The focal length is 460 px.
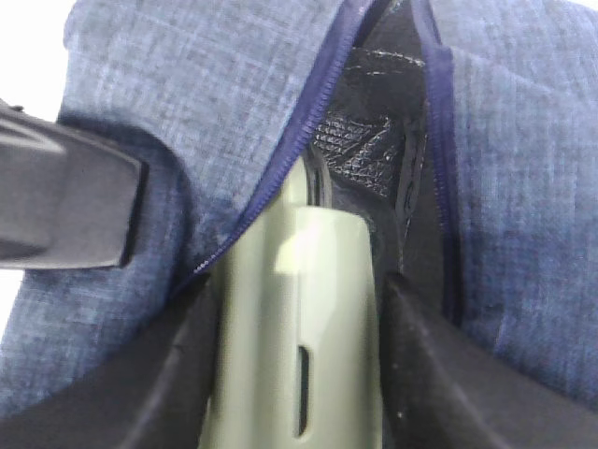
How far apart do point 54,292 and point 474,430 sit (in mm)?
77

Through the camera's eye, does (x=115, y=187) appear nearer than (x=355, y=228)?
Yes

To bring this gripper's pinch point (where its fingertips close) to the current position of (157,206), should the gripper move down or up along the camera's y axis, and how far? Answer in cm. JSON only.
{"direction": "up", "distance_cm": 2.6}

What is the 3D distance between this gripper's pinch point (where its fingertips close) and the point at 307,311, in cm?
2.5

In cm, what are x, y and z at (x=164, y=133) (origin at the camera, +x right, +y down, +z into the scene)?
(-2.7, -1.5, 9.3)

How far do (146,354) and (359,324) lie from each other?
0.045m

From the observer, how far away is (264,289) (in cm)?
10.0

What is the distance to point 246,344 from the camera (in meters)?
0.098

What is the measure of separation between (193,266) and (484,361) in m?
0.060

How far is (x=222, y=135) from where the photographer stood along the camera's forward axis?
0.095 m

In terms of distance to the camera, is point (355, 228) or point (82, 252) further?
point (355, 228)

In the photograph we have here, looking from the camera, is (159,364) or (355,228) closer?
(159,364)

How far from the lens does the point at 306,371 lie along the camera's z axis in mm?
93

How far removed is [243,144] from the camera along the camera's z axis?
0.316 feet

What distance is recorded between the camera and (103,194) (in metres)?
0.080

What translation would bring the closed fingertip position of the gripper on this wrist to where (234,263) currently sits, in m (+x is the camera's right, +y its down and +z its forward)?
(-0.014, -0.012, -0.015)

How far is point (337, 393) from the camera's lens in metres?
0.094

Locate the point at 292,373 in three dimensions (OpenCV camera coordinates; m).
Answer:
(-0.002, 0.033, 0.092)

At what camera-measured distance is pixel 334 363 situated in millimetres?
95

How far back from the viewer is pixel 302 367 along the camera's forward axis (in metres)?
0.093

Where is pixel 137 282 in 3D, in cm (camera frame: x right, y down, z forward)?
(-3.2, 1.5, 8.9)

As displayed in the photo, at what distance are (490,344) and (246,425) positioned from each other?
5.3cm

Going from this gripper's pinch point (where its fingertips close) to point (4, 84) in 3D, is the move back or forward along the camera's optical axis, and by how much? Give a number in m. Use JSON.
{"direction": "forward", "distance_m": 0.164}
